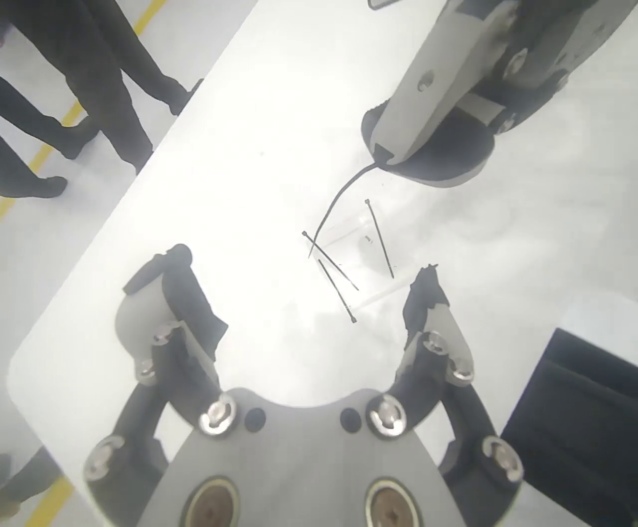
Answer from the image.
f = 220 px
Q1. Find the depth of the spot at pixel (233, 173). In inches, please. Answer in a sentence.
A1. The distance from the camera to the spot at pixel (233, 173) is 14 inches.

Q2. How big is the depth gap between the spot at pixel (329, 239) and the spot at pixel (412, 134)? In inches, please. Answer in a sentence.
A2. The depth gap between the spot at pixel (412, 134) and the farther spot at pixel (329, 239) is 8 inches.

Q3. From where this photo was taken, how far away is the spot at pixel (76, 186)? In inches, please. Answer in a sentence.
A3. Looking through the camera, the spot at pixel (76, 186) is about 54 inches away.

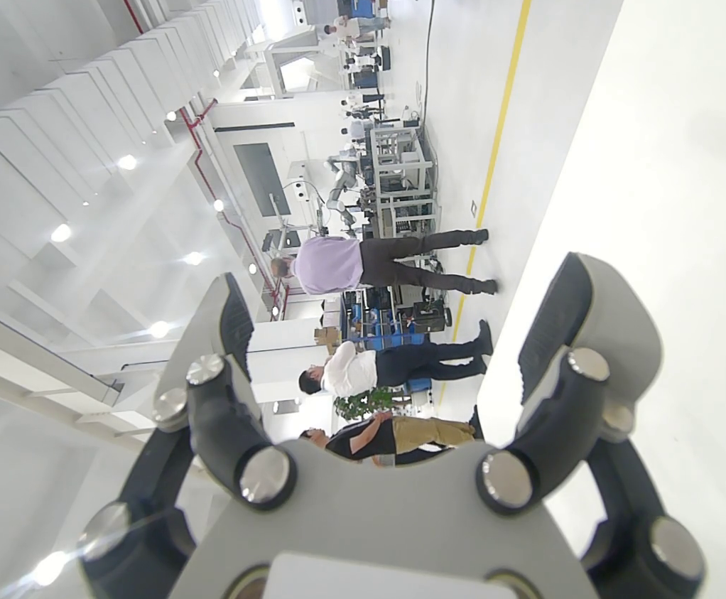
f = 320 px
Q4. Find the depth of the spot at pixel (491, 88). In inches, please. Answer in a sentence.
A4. The distance from the camera to the spot at pixel (491, 88) is 77 inches.

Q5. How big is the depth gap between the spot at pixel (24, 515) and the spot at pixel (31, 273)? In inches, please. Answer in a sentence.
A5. The depth gap between the spot at pixel (31, 273) and the farther spot at pixel (24, 515) is 27 inches.

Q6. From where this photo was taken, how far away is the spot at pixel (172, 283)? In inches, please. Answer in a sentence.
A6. Looking through the camera, the spot at pixel (172, 283) is about 187 inches away.

